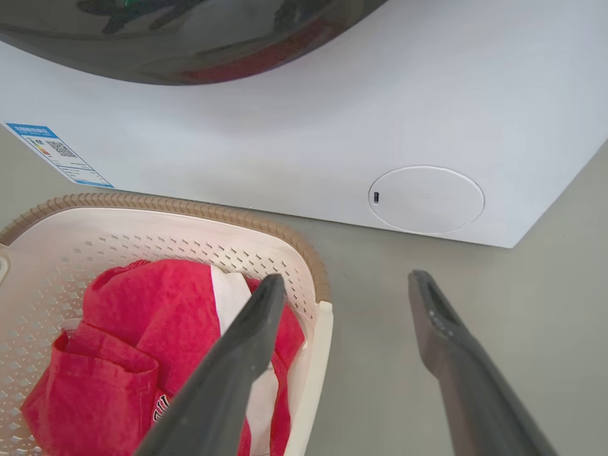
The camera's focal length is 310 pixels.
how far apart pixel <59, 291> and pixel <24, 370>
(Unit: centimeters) About 6.6 centimeters apart.
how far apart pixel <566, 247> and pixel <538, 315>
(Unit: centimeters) About 10.1 centimeters apart.
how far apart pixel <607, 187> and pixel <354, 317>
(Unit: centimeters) About 39.2 centimeters apart.
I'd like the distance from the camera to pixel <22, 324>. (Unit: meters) About 0.258 meters.
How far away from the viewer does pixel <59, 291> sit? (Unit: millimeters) About 281 millimeters.
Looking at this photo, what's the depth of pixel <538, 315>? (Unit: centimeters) It's roughly 30.3 centimeters from the lens.
